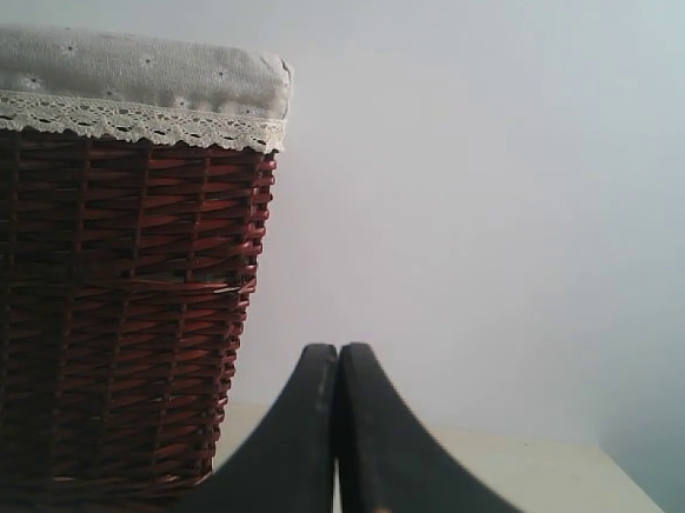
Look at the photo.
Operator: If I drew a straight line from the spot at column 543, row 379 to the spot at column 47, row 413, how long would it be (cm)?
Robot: Somewhere around 54.5 cm.
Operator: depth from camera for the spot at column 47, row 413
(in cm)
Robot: Close to 44.2 cm.
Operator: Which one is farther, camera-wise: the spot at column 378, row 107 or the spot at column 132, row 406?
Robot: The spot at column 378, row 107 is further.
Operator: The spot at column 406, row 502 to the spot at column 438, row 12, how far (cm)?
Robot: They're about 61.2 cm apart.
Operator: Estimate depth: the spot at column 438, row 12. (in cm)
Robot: The depth is 60.1 cm.
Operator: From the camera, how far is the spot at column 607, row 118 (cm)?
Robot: Looks like 64.2 cm.
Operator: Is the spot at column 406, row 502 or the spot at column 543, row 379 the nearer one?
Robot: It looks like the spot at column 406, row 502 is nearer.
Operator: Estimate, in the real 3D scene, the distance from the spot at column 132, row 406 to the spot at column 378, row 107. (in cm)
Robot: Around 38.2 cm.
